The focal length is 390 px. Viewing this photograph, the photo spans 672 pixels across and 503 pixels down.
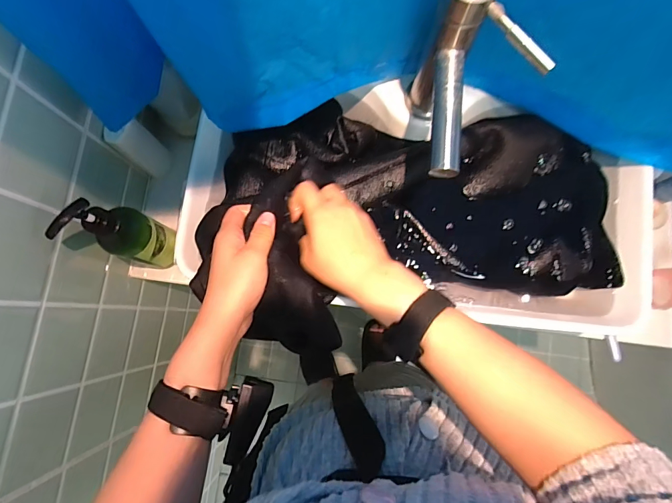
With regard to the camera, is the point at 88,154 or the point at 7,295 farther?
the point at 88,154

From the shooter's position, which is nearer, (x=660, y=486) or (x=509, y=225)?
(x=660, y=486)

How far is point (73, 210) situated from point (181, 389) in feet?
0.740

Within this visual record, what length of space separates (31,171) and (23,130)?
4.0 centimetres

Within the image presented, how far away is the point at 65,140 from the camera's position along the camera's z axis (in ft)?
1.381

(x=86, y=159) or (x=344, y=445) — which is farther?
(x=86, y=159)

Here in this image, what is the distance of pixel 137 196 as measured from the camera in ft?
1.887

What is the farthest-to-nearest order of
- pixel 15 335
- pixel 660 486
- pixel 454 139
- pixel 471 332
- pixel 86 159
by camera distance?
pixel 86 159
pixel 15 335
pixel 454 139
pixel 471 332
pixel 660 486

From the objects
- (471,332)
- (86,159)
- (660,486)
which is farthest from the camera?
(86,159)

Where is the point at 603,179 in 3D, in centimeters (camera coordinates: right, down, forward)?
(35.0, -9.4, 50.9)

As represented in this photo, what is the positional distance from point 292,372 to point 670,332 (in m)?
1.010

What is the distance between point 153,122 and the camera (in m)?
0.555

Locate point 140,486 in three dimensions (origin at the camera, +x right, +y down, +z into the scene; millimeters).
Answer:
(-140, 169, 280)

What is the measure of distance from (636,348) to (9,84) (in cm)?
140.6

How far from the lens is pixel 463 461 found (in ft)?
1.114

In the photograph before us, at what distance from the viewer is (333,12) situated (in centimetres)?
34.2

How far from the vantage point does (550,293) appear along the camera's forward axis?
1.590 feet

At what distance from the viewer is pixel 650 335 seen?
58.3 cm

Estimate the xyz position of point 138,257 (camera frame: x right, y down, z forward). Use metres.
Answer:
(-0.249, 0.007, 0.491)

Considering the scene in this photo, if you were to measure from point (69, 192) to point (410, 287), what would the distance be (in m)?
0.390

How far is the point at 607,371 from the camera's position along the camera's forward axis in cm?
119.0

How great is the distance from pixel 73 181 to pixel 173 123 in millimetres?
172

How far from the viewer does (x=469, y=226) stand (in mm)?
486
